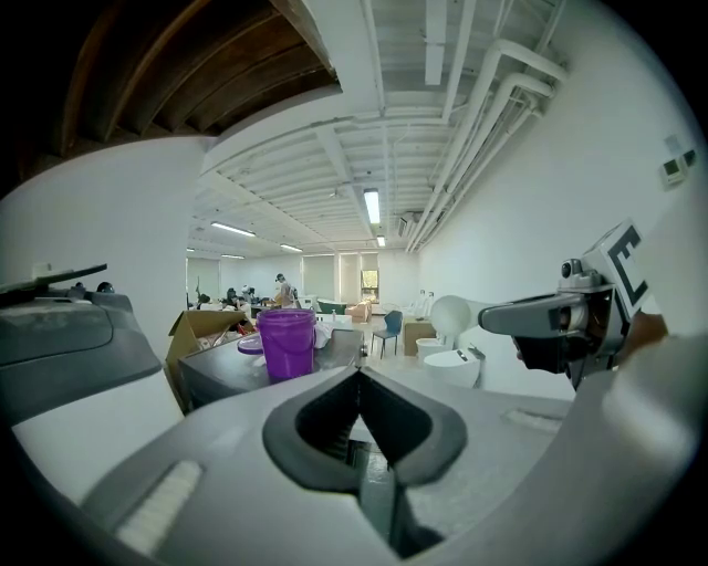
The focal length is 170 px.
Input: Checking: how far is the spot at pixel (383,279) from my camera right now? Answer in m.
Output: It's about 4.754 metres away.
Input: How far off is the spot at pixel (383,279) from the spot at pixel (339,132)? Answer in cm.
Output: Close to 382.1 centimetres.
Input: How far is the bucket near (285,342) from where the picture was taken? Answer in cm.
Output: Around 37.6 centimetres.
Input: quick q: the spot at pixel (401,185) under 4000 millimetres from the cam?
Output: yep
